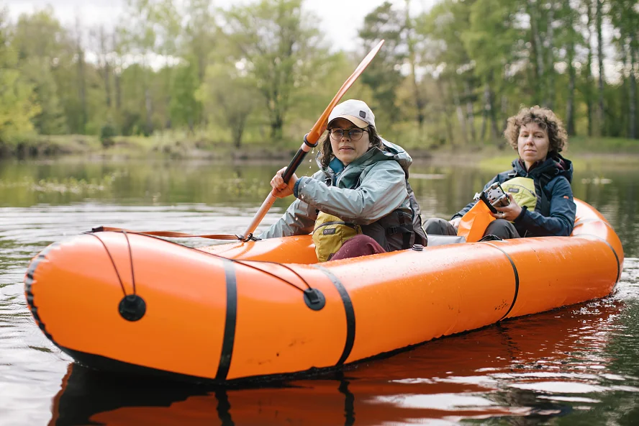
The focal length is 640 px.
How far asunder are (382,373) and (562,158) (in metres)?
2.79

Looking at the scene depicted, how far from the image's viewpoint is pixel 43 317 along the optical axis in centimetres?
264

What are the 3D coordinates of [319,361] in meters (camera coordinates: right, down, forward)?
(0.00, 0.71, 3.05)

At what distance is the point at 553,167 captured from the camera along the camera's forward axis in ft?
16.5

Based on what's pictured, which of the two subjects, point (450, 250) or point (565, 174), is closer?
point (450, 250)

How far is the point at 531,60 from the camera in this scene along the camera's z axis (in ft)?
94.1

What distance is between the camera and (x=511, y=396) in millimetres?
2930

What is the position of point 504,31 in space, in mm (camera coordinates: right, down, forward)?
(8084, -7958, 28125)

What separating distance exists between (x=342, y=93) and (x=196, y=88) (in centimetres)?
3641

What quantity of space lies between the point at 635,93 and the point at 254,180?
753 inches

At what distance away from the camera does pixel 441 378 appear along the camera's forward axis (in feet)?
10.4

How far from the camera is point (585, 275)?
4.64 metres

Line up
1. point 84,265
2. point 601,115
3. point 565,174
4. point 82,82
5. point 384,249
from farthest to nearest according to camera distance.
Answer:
1. point 82,82
2. point 601,115
3. point 565,174
4. point 384,249
5. point 84,265

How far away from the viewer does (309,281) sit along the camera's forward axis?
10.1 ft

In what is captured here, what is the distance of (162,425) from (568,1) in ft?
89.7

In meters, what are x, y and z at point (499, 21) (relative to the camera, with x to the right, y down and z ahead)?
(7.70, -8.19, 27.44)

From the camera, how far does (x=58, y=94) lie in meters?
41.4

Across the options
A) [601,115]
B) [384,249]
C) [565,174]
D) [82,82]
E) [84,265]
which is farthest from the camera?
[82,82]

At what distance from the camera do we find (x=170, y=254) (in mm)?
2834

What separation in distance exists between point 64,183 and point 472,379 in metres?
13.1

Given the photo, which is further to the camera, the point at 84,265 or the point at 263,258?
the point at 263,258

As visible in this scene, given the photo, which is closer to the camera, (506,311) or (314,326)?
(314,326)

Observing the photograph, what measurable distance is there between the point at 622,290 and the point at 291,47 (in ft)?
97.9
